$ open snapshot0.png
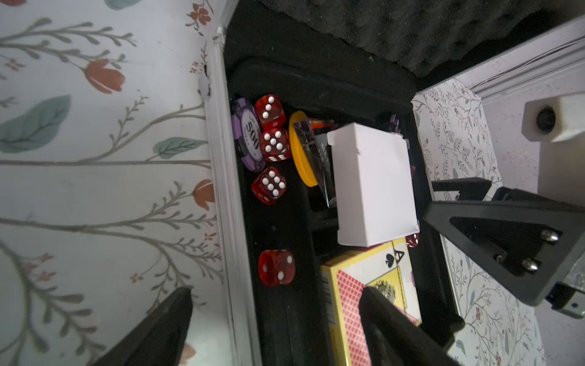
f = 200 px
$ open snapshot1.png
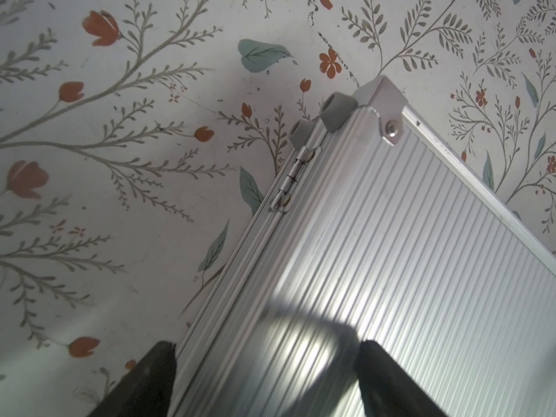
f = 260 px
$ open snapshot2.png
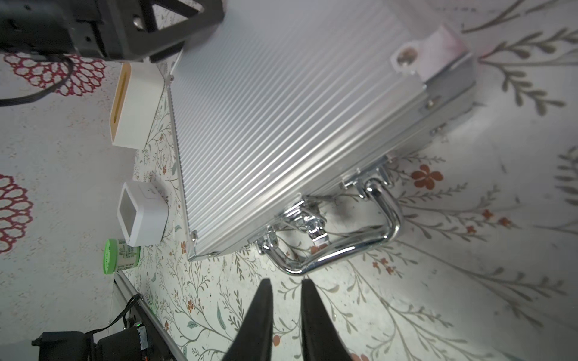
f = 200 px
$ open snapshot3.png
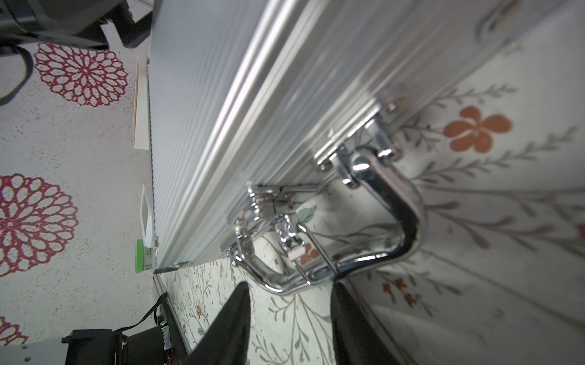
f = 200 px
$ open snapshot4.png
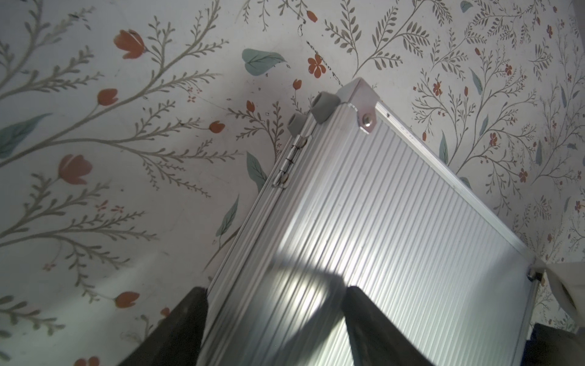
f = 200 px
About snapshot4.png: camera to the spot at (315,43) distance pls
approximately 16.9 centimetres
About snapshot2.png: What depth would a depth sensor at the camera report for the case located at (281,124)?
approximately 11.7 centimetres
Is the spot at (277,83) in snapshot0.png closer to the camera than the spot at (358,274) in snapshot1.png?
no
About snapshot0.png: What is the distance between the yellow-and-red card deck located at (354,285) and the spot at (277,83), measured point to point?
approximately 12.8 centimetres
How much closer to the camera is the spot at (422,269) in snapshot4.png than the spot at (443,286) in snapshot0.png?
8.1 centimetres
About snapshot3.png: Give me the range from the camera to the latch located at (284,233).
approximately 9.6 centimetres
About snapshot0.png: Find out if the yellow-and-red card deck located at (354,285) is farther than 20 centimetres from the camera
no
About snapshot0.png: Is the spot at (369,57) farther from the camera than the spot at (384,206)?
yes
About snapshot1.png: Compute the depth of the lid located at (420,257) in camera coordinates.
approximately 10.8 centimetres
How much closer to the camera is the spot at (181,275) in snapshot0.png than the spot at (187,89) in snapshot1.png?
3.3 centimetres
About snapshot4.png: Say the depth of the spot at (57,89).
approximately 11.5 centimetres
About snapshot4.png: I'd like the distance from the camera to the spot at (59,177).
approximately 11.5 centimetres
